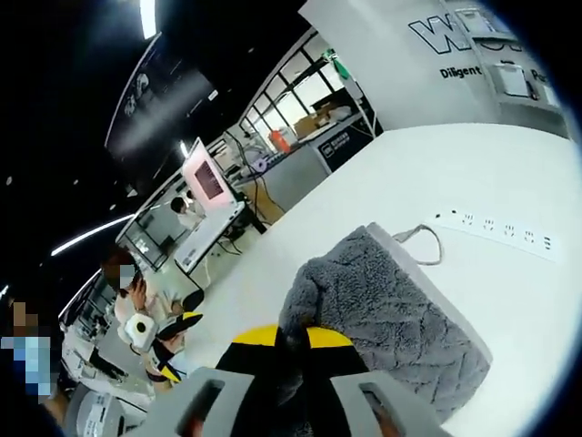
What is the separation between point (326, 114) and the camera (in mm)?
2356

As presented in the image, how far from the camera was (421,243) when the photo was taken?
261mm

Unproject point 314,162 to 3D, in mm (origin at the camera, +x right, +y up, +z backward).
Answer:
(234, 780, -1988)

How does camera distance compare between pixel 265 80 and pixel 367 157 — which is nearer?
pixel 367 157

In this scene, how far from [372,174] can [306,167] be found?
1535 mm

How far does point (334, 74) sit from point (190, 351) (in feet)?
12.495

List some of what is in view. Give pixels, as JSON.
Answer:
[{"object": "white power strip", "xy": [505, 232]}, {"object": "towel", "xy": [391, 319]}]

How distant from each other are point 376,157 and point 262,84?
4468mm

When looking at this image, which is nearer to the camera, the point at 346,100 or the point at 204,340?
the point at 204,340

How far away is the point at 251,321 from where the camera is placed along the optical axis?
0.357 meters

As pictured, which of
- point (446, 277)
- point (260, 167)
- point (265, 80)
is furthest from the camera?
point (265, 80)

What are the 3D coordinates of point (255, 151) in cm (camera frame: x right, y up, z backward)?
(-79.7, 178.2, -383.4)

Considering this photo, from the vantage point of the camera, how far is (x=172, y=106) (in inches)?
14.74

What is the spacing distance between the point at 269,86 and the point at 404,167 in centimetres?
490.0

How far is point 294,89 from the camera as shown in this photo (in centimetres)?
337.2

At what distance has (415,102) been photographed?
1.406m

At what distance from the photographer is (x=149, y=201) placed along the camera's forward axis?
4.762m

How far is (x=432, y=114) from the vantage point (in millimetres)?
1344
